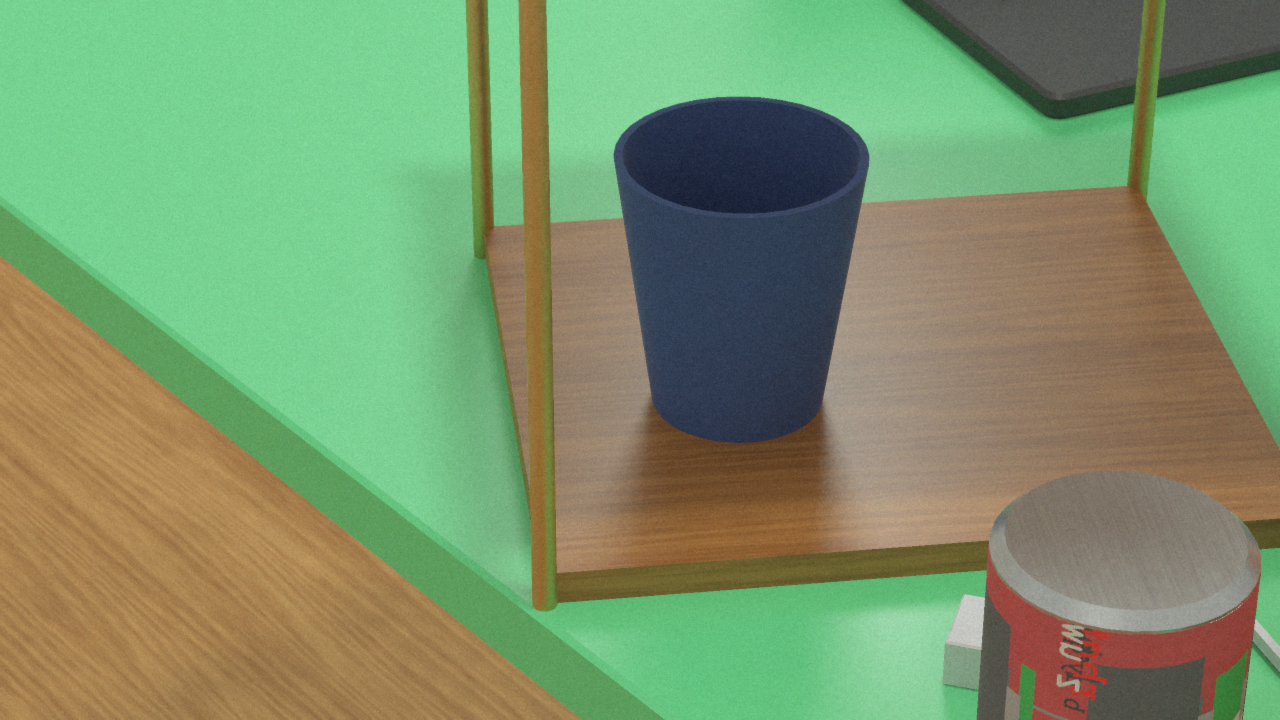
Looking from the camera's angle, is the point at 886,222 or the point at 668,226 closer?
the point at 668,226

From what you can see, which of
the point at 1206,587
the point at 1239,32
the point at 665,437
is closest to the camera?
the point at 1206,587

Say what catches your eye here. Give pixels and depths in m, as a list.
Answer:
- cup (735, 273): 1.044 m

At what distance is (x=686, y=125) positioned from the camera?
1.099 meters

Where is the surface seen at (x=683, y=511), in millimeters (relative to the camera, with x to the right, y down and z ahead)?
(14, 50, 1056)

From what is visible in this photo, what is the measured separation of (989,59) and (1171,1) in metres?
0.095

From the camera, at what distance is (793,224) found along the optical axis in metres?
1.035

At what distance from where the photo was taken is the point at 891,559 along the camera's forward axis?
1041 millimetres

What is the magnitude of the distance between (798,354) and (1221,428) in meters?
0.151

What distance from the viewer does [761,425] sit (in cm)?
108.7

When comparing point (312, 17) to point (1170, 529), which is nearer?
point (1170, 529)

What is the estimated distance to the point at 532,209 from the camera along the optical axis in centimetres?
95.1

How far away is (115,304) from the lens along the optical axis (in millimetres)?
1206

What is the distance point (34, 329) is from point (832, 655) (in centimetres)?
173.6

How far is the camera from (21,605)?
91.43 inches

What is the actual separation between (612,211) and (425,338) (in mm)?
117

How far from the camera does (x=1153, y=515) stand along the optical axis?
88.2 cm

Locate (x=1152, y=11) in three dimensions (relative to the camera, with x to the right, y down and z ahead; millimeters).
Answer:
(192, -131, 1201)
